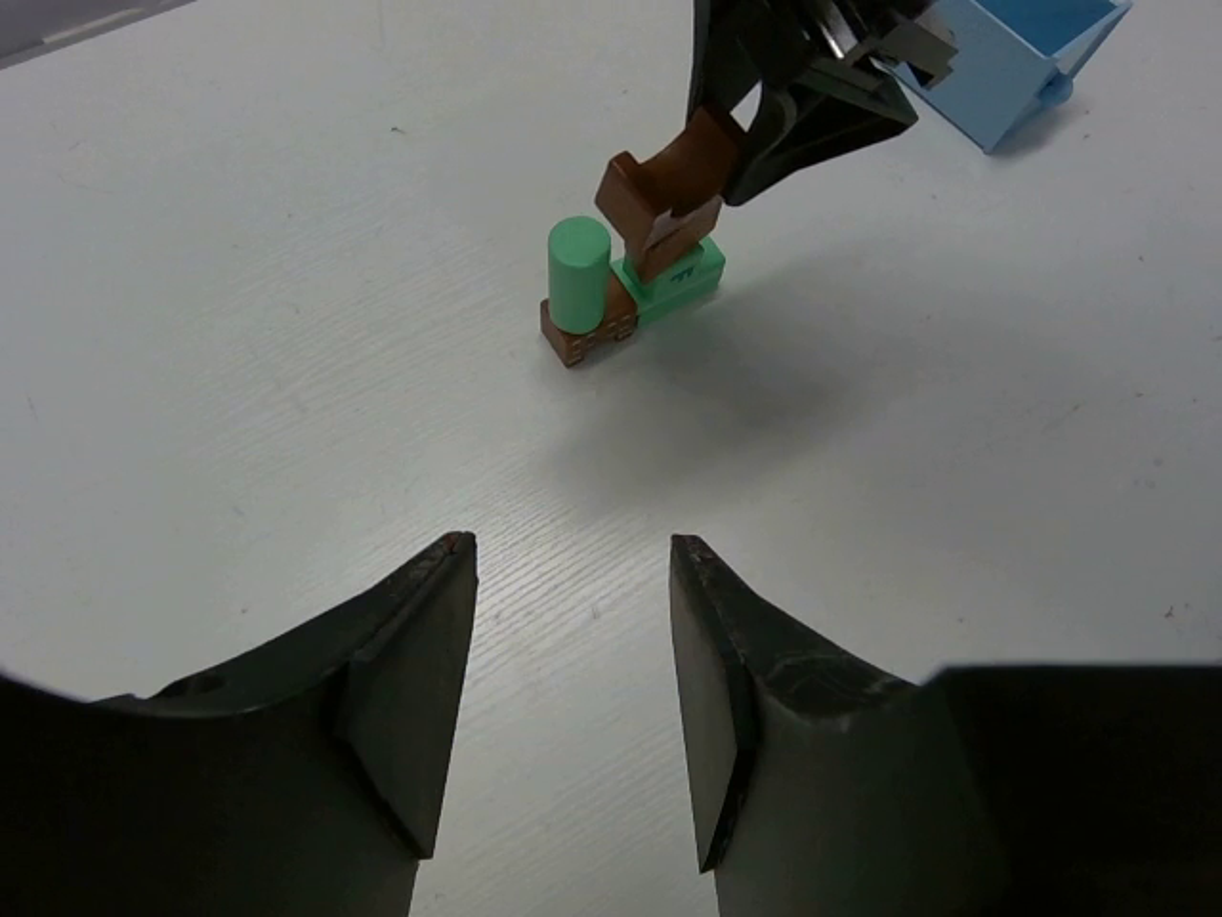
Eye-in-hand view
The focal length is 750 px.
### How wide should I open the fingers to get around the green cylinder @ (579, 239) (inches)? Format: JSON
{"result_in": 1.1}

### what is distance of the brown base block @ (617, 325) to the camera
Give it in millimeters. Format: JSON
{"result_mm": 408}

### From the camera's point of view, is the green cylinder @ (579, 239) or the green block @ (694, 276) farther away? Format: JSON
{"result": "green block"}

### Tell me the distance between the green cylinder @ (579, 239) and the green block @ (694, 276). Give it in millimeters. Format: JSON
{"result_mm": 83}

